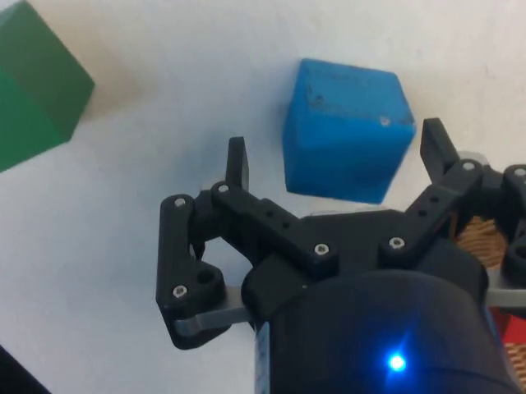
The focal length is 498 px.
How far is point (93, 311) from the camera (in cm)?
40.3
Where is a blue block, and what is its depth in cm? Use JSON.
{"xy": [345, 131], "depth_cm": 22.4}
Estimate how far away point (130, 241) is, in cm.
34.6
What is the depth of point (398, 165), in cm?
23.7
